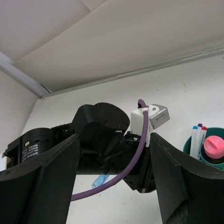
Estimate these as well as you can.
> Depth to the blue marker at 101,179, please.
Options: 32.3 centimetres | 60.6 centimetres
60.6 centimetres
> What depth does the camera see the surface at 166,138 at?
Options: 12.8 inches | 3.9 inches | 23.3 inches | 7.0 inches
23.3 inches
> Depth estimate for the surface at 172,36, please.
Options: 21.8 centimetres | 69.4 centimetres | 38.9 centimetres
69.4 centimetres
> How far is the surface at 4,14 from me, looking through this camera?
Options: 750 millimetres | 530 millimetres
750 millimetres
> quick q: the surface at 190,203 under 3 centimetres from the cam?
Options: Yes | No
No
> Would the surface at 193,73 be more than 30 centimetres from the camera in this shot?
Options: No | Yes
Yes
